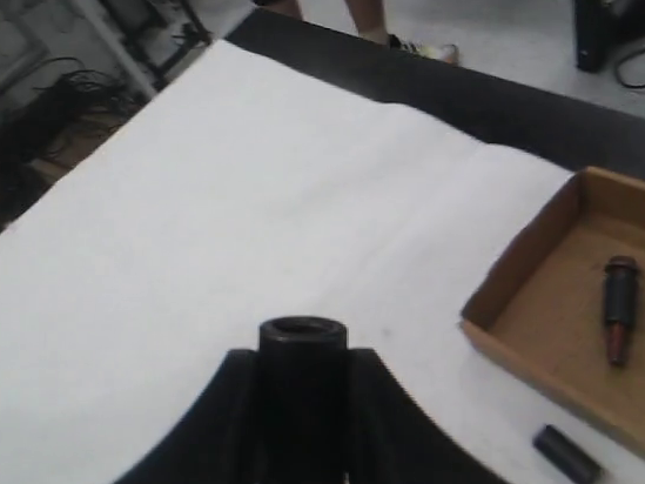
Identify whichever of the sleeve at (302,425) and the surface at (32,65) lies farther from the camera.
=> surface at (32,65)
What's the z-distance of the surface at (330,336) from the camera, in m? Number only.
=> 0.107
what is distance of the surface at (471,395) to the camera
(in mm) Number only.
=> 387
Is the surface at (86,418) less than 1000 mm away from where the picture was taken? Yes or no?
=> yes
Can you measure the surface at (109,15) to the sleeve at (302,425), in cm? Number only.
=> 209.4
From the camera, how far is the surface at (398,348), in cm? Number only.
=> 42.2
